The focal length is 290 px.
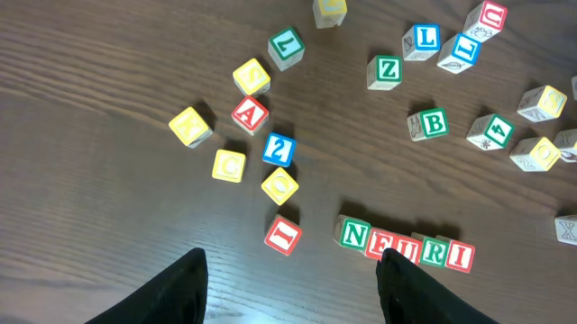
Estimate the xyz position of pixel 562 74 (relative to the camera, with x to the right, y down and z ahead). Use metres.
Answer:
(0.352, -0.114, 0.376)

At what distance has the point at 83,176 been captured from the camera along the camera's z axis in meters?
0.317

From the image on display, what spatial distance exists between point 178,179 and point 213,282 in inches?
4.76

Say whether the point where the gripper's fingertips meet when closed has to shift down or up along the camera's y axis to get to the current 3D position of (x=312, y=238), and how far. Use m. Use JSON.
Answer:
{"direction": "down", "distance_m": 0.053}

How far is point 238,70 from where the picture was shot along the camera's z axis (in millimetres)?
309

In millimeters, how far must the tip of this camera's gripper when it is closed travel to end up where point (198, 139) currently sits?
246

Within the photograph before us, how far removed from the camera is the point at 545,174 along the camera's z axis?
366 millimetres

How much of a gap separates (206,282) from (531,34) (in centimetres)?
48.6

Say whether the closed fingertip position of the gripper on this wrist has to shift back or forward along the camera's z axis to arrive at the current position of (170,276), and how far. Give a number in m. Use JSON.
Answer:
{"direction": "back", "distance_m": 0.022}

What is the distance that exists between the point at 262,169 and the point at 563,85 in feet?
1.315

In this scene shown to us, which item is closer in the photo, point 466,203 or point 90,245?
point 90,245

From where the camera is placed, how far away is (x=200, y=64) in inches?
13.20

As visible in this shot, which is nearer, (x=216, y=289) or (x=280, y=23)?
(x=216, y=289)

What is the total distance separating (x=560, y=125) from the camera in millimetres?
372

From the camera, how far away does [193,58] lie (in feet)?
1.099

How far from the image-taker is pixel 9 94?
315 millimetres

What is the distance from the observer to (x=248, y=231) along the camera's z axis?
0.330 meters

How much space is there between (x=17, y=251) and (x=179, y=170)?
188 mm

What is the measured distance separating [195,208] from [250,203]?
6.1cm

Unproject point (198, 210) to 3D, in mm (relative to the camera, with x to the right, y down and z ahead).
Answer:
(-102, 53, 327)

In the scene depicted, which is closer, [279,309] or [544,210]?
[279,309]

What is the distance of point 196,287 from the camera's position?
8.5cm

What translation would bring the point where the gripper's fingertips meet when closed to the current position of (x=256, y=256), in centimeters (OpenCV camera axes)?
(-3.7, 7.3, 23.4)

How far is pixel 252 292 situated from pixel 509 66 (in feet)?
1.385

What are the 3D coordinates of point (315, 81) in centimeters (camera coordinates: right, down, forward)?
(3.0, -9.6, 34.6)
